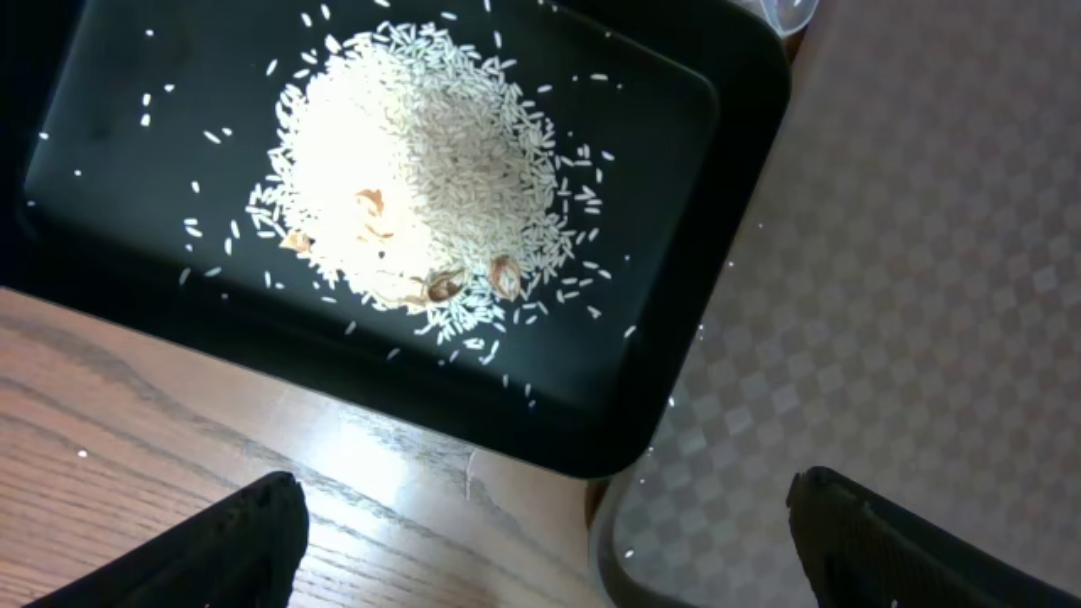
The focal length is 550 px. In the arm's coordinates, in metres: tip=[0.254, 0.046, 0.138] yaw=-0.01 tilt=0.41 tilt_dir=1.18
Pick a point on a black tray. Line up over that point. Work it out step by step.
Black tray: pixel (684, 124)
Spot straight below the gripper: (489, 356)
Error right in the picture ≈ 0.086 m
Error up in the picture ≈ 0.103 m
Picture right, in the arm's axes = (cos(yaw), sin(yaw)) = (cos(-0.01), sin(-0.01)) = (1.000, -0.010)
Picture up, in the arm's axes = (-sin(yaw), cos(yaw)) = (0.010, 1.000)
Move = error right × picture right + error up × picture up = 0.086 × (1.000, -0.010) + 0.103 × (0.010, 1.000) = (0.087, 0.102) m
Goal = tip + move = (0.254, 0.046) + (0.087, 0.102) = (0.341, 0.148) m
Distance to move = √(0.087² + 0.102²) = 0.134 m
Lined up before moving (within 0.02 m)? 0.134 ≥ 0.02, so no
